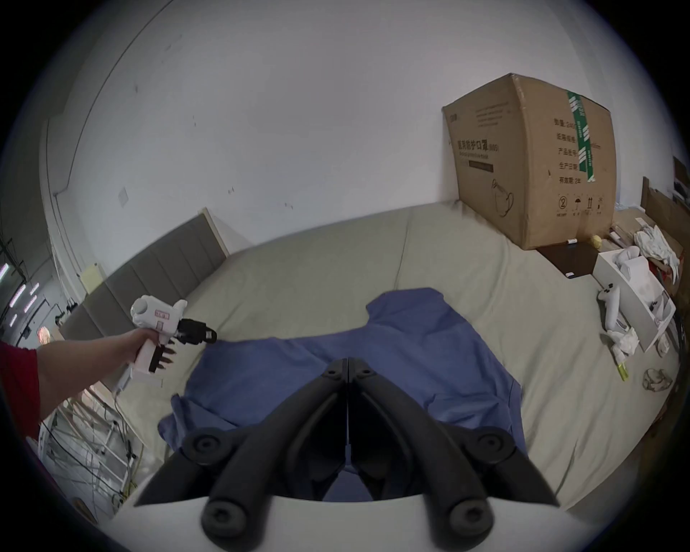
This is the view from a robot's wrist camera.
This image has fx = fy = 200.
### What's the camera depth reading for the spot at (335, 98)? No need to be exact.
around 0.74 m

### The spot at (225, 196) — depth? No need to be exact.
around 1.08 m

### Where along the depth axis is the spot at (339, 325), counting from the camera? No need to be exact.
around 0.43 m

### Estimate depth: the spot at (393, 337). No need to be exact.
around 0.35 m

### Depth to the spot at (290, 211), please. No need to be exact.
around 1.11 m

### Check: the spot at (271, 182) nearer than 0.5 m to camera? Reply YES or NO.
NO

